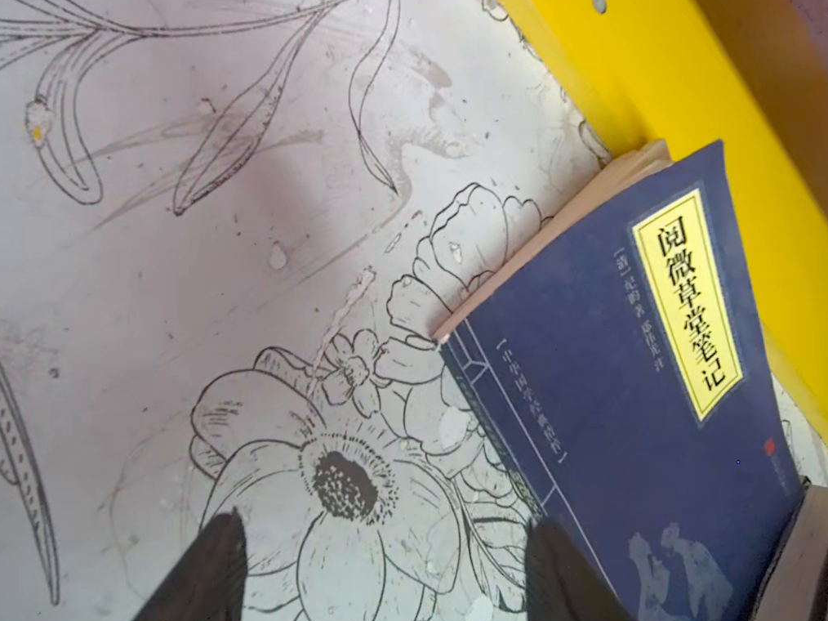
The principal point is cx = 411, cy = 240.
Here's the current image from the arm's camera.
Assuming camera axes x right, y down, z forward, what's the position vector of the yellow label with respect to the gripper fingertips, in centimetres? 11.5, -5.0, 12.2
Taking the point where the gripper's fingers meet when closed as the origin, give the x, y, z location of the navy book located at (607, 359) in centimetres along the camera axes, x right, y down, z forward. 8.7, -0.6, 11.8
